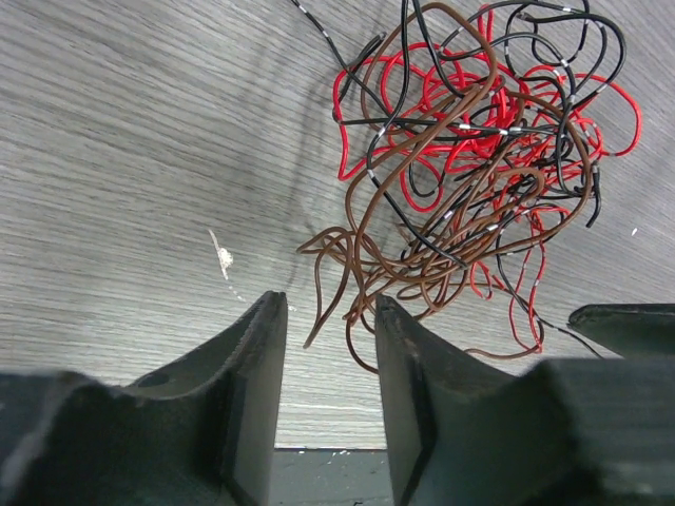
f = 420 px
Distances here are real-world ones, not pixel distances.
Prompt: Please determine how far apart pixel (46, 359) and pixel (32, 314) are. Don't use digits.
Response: two centimetres

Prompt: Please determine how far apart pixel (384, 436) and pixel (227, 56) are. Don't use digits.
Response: twenty-three centimetres

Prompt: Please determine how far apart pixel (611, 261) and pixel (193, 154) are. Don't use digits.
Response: twenty-eight centimetres

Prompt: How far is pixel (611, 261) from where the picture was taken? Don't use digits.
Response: twenty-nine centimetres

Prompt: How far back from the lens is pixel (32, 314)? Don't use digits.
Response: fifteen centimetres

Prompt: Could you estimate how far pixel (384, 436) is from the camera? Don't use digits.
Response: twenty-six centimetres

